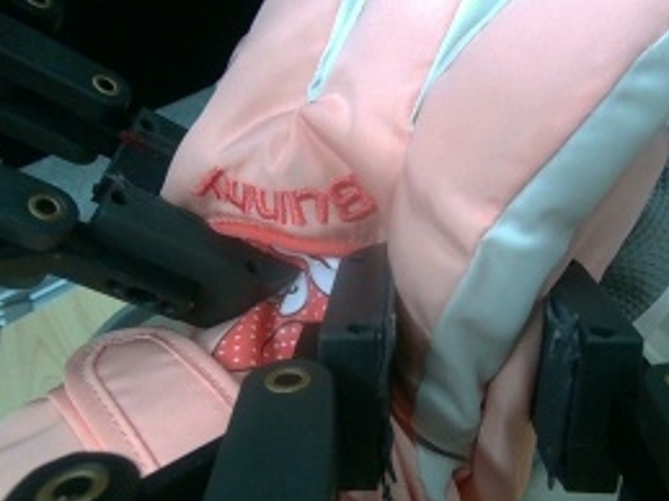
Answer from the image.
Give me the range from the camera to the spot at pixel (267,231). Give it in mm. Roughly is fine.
102
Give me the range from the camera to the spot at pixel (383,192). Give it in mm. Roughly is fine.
91
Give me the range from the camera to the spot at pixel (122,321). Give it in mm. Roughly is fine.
261
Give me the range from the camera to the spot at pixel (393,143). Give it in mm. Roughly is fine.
87
